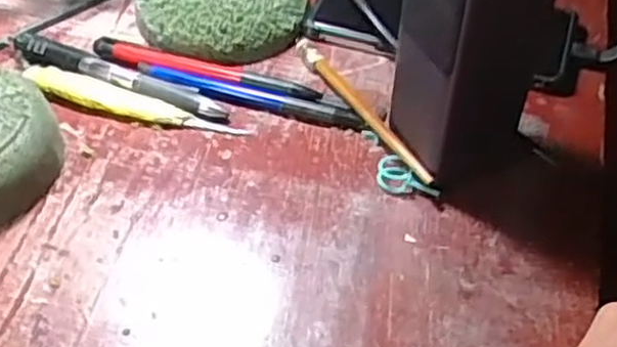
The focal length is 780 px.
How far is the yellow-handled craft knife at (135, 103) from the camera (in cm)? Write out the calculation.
Edges: (31, 65), (242, 135)
Physical size across the line of sight ≈ 12.6 cm
Apparent size = sqrt((242 - 31)^2 + (135 - 65)^2) = 222 px
Distance from the camera = focal length * physical size / apparent size = 780 * 12.6 / 222 = 44.3 cm
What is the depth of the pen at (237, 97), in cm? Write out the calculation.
Edges: (147, 75), (362, 122)
Physical size across the line of sight ≈ 12.8 cm
Apparent size = sqrt((362 - 147)^2 + (122 - 75)^2) = 220 px
Distance from the camera = focal length * physical size / apparent size = 780 * 12.8 / 220 = 45.4 cm
